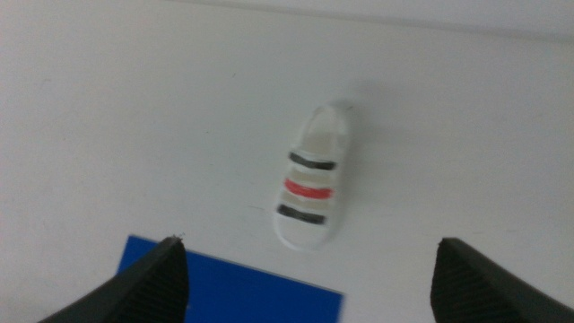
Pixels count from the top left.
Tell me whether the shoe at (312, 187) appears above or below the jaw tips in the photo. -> above
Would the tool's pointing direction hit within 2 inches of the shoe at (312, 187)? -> no
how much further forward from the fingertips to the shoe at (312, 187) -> 8.2 inches
